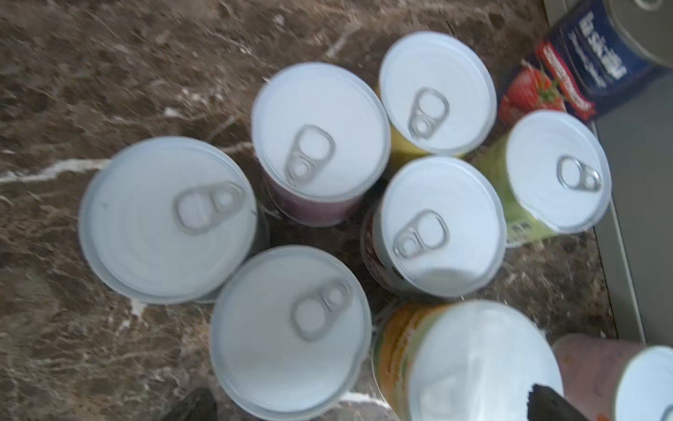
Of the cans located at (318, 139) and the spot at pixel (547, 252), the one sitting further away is the spot at pixel (547, 252).
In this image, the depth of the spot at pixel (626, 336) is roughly 22.0 cm.
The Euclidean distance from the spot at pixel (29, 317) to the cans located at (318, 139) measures 19.3 cm.
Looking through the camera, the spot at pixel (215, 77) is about 24.5 cm away.
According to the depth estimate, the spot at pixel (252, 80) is 24.7 cm from the camera.
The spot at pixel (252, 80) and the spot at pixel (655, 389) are 32.2 cm apart.
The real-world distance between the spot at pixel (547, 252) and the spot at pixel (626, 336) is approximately 8.4 cm.
